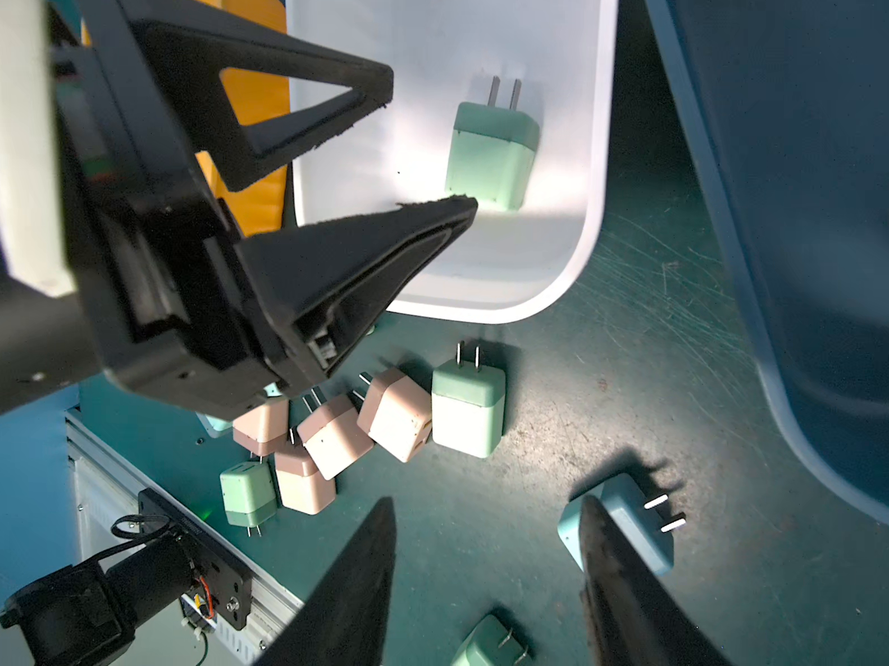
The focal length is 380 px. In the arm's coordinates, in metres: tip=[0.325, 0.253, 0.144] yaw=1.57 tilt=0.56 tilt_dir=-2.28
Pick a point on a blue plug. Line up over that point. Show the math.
Blue plug: at (633, 517)
Spot straight below the gripper: (589, 385)
Offset right in the picture ~ 0.027 m
Offset up in the picture ~ -0.054 m
Picture right, in the arm's axes = (cos(yaw), sin(yaw)) = (cos(1.57), sin(1.57)) = (0.001, 1.000)
Picture up, in the arm's axes = (-sin(yaw), cos(yaw)) = (-1.000, 0.001)
Move = offset right * picture right + offset up * picture up = 0.027 * (0.001, 1.000) + (-0.054) * (-1.000, 0.001) = (0.054, 0.027) m
New position = tip + move = (0.325, 0.253) + (0.054, 0.027) = (0.379, 0.280) m
Length of the move = sqrt(0.054**2 + 0.027**2) = 0.060 m
Lined up already (within 0.02 m)? 0.060 >= 0.02, so no
